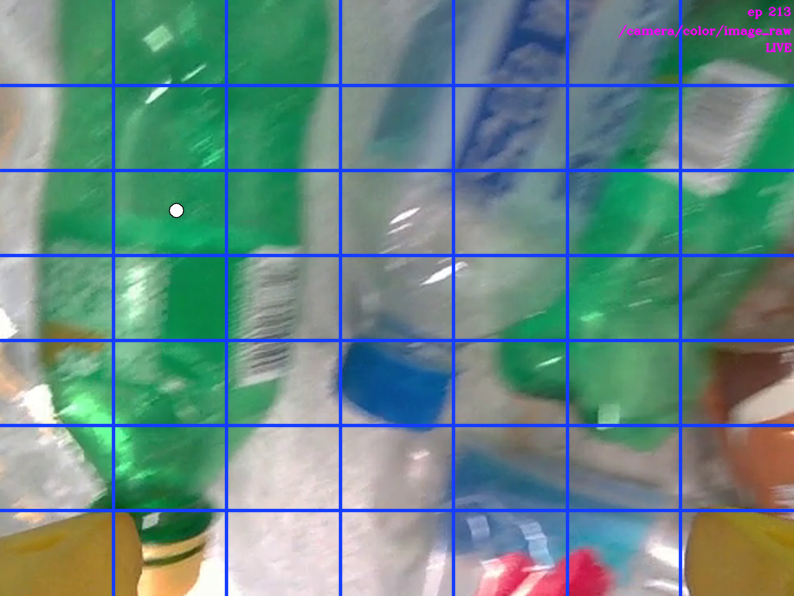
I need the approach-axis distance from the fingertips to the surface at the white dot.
Approximately 6 cm.

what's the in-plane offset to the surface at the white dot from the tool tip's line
Left 5 cm / up 3 cm.

